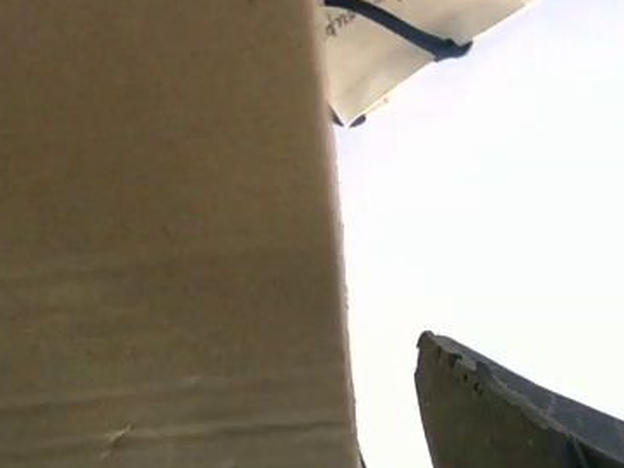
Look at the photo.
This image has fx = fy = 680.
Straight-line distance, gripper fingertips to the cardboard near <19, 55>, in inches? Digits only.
3.7
